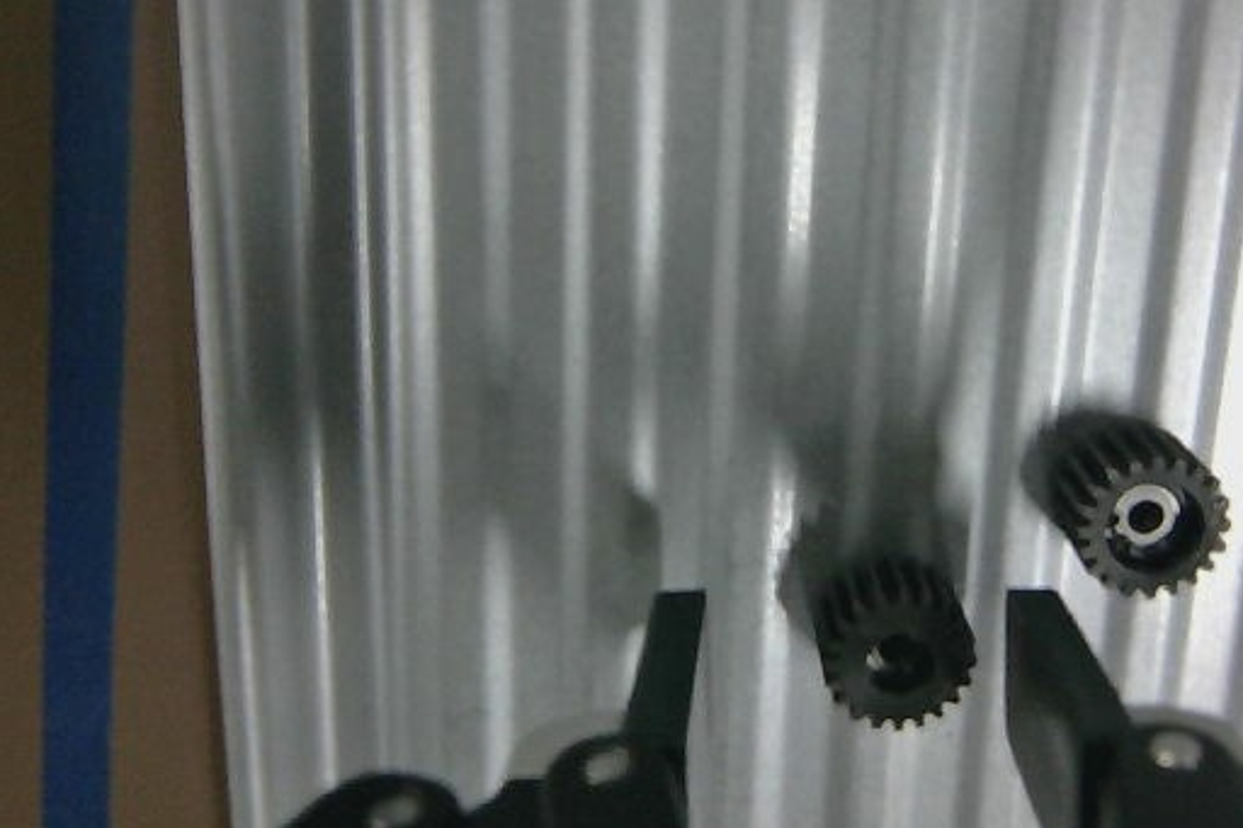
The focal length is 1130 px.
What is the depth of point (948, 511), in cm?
16.3
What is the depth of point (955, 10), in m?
0.148
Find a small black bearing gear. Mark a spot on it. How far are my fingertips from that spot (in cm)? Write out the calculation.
Where the fingertips would meet: pixel (855, 656), depth ≈ 16.0 cm
Small black bearing gear: pixel (894, 637), depth ≈ 15.8 cm
Forward = object depth − fingertip depth = 15.8 − 16.0 = -0.2 cm
Right of the fingertips ≈ 0.5 cm
Down from the fingertips ≈ -0.4 cm
Straight-line distance = √(forward² + right² + down²) = √((-0.2)² + 0.5² + (-0.4)²) = 0.7 cm
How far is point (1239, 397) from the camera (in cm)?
16.1
